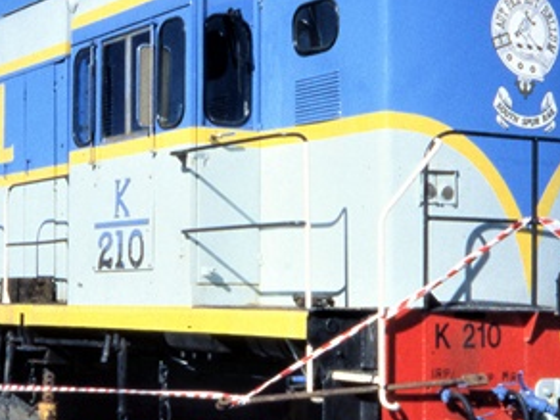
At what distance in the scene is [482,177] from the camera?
23.7ft

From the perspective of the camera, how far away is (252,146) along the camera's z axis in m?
7.82

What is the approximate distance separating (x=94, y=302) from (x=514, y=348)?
316 centimetres

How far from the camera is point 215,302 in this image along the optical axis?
760 centimetres

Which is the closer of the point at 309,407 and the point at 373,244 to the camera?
the point at 373,244

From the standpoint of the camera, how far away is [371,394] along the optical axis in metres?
6.24

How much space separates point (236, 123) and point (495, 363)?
2.36 metres

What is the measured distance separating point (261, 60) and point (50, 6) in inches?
117

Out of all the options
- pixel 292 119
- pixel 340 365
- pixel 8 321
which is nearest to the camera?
pixel 340 365

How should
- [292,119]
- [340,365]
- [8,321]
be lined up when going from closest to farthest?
[340,365], [292,119], [8,321]

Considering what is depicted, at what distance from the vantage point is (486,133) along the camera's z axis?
681cm

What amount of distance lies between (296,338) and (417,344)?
0.68m

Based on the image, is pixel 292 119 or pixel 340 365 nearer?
pixel 340 365

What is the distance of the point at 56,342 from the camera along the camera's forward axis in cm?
909

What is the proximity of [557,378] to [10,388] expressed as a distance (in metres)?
4.37

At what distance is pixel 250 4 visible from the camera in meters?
7.88

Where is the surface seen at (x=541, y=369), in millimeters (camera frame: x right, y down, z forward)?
(1427, 870, 6710)

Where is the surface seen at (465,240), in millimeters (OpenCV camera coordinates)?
(1092, 180, 7210)

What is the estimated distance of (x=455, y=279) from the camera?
7.05 m

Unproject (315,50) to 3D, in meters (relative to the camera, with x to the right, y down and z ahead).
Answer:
(0.22, -1.00, 7.55)

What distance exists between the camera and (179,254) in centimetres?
760

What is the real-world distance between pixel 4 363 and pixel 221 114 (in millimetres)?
3530

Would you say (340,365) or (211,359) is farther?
(211,359)
